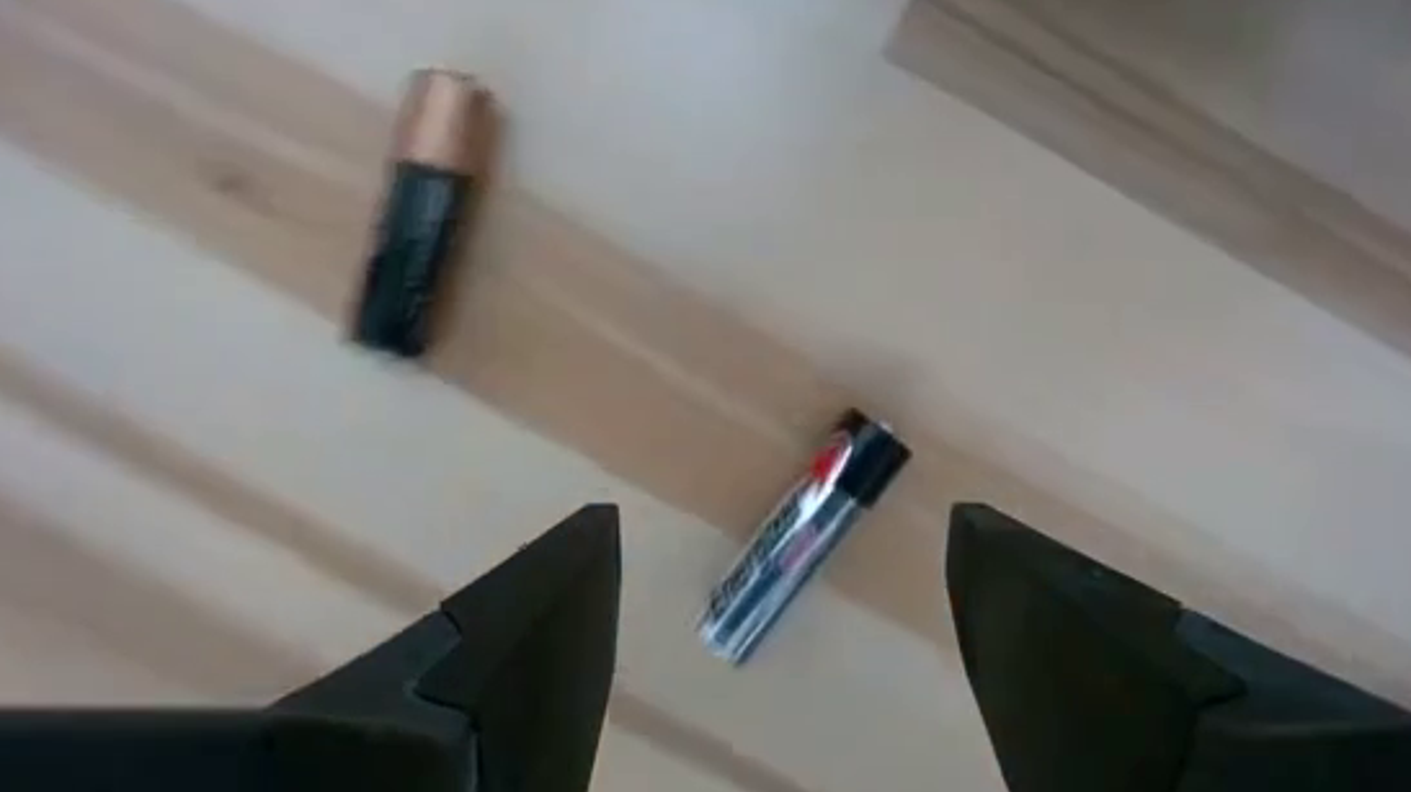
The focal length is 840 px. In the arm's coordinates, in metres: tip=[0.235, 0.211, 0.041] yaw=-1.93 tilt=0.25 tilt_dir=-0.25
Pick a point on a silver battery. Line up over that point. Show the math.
Silver battery: at (800, 543)
Where the gripper would land: (769, 472)
Gap right in the image ~ 0.004 m
Gap up in the image ~ -0.009 m
Image right, in the arm's axes = (cos(yaw), sin(yaw)) = (cos(-1.93), sin(-1.93)) = (-0.352, -0.936)
Image up, in the arm's axes = (-sin(yaw), cos(yaw)) = (0.936, -0.352)
Move = gap right * image right + gap up * image up = 0.004 * (-0.352, -0.936) + (-0.009) * (0.936, -0.352) = (-0.010, -0.001) m
New position = tip + move = (0.235, 0.211) + (-0.010, -0.001) = (0.225, 0.210) m
Distance to move = sqrt((-0.010)**2 + (-0.001)**2) = 0.010 m
Lined up before the move (within 0.02 m)? 0.010 < 0.02, so yes
